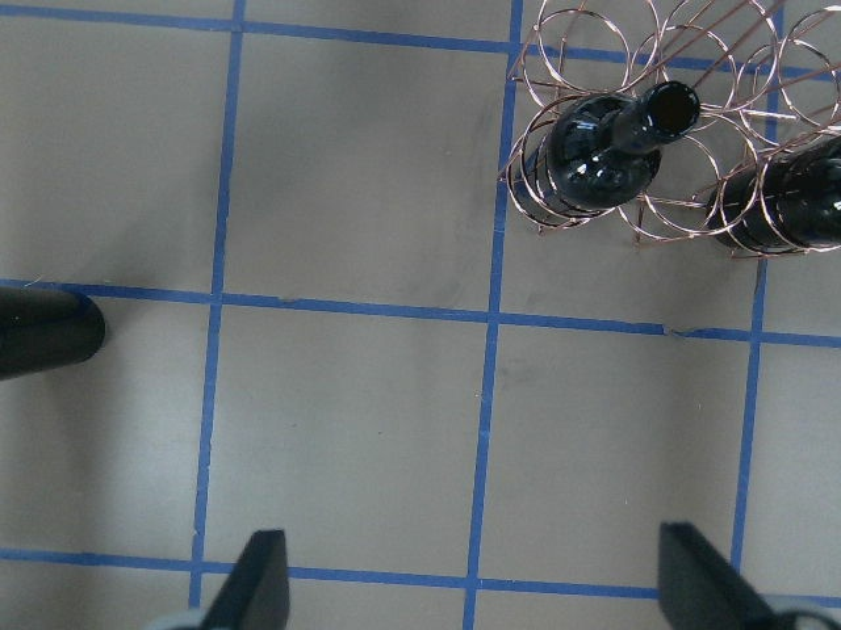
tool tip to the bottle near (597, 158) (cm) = 26.3
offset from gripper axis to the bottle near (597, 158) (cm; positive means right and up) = [8.9, 13.2]
